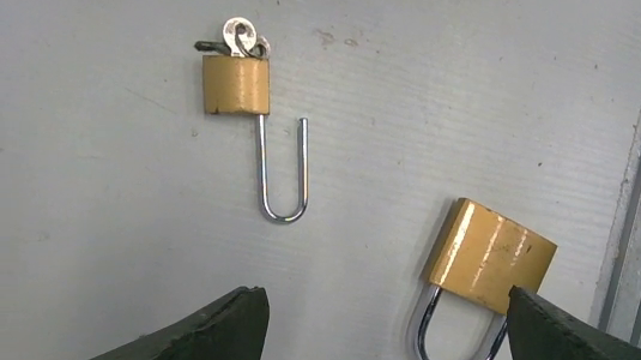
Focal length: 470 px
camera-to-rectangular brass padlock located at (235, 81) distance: 21.5 cm
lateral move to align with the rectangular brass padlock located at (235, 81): 7.0 cm left
